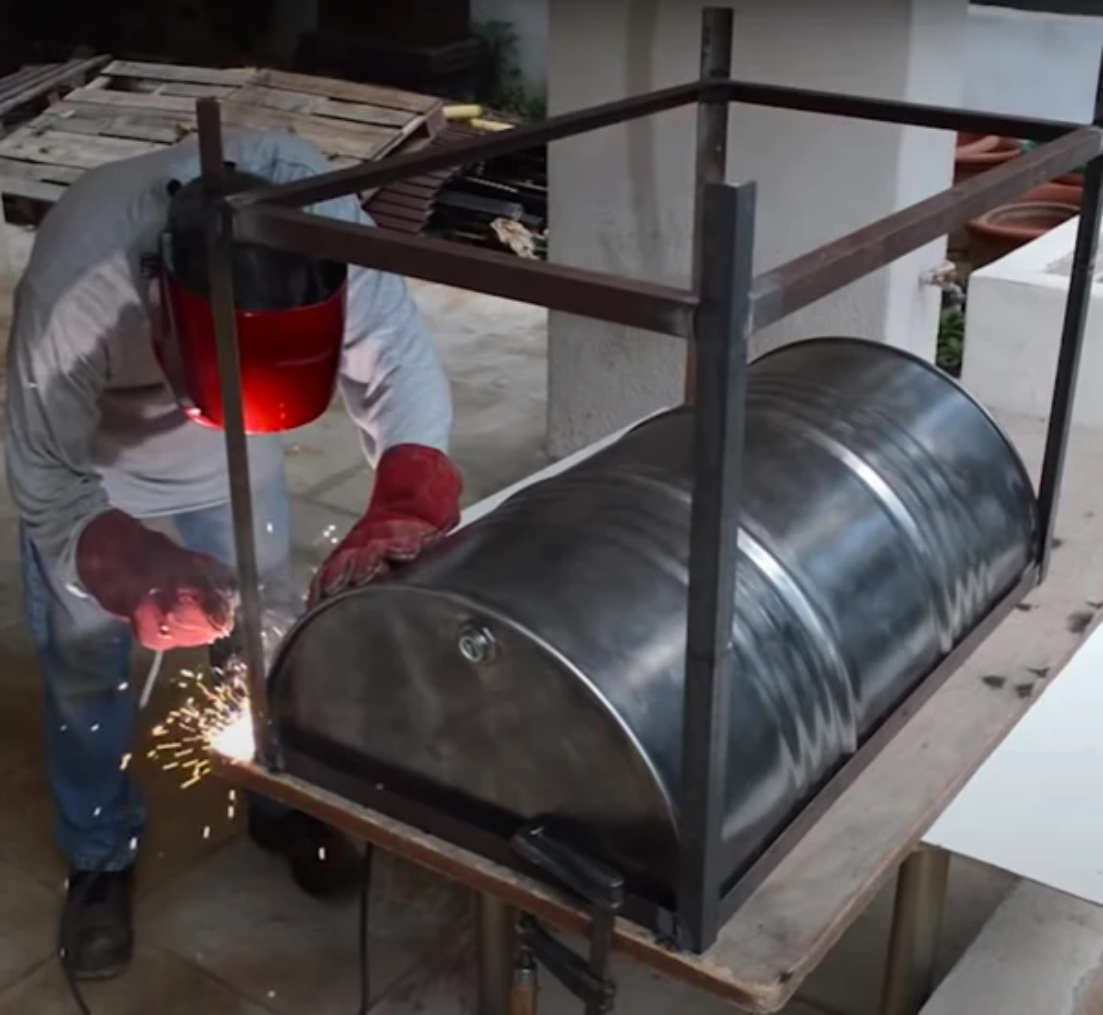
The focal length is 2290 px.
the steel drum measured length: 0.85 m
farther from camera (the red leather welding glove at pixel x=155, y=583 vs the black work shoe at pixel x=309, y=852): The black work shoe
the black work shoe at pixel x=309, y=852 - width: 0.10 m
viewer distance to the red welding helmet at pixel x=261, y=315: 2.67 m
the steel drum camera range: 2.35 m
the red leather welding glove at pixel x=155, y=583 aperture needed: 0.12 m
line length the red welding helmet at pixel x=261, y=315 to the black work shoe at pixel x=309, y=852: 1.27 m
